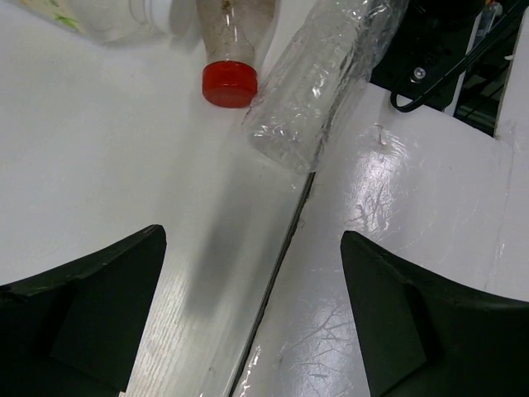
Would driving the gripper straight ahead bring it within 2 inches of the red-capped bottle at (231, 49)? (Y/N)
Y
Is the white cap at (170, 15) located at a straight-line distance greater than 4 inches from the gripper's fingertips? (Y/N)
Y
